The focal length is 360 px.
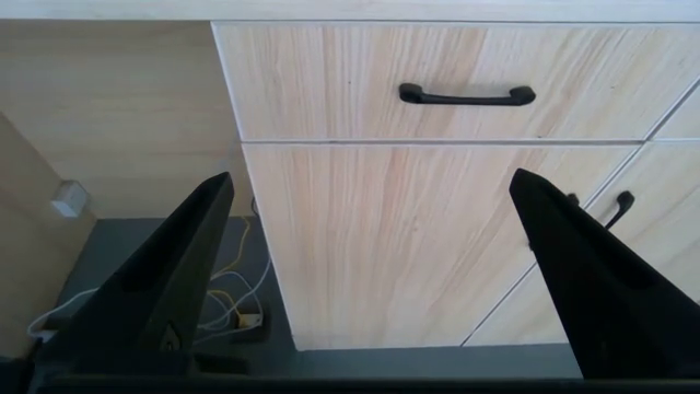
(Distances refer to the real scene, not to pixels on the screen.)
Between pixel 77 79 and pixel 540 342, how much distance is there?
58.57 inches

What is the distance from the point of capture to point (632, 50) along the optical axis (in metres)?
0.347

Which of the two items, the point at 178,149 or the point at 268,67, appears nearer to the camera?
the point at 268,67

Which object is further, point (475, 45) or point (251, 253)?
point (251, 253)

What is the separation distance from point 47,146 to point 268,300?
0.822 m

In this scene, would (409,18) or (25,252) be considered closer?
(409,18)

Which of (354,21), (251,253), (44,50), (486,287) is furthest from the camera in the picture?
(251,253)

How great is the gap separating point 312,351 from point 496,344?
562 millimetres

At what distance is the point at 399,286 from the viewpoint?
2.364 ft

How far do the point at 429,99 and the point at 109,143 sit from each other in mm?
1070

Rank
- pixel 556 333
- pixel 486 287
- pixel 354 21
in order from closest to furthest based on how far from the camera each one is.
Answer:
1. pixel 354 21
2. pixel 486 287
3. pixel 556 333

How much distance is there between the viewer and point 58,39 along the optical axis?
0.824 m

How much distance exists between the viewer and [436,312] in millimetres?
843

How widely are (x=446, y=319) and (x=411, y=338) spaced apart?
0.600ft

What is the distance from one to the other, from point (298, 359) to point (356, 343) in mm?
207

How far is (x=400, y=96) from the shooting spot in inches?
14.84

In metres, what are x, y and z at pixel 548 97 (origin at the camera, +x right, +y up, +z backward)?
(0.216, 0.107, -0.386)

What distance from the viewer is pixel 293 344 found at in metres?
1.131

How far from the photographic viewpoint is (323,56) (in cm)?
34.6

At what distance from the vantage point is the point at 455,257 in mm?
626

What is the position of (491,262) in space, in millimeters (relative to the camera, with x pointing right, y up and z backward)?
(256, -117, -641)

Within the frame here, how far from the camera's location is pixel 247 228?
135.6 cm

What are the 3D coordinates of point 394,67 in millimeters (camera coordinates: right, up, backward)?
(46, 131, -361)
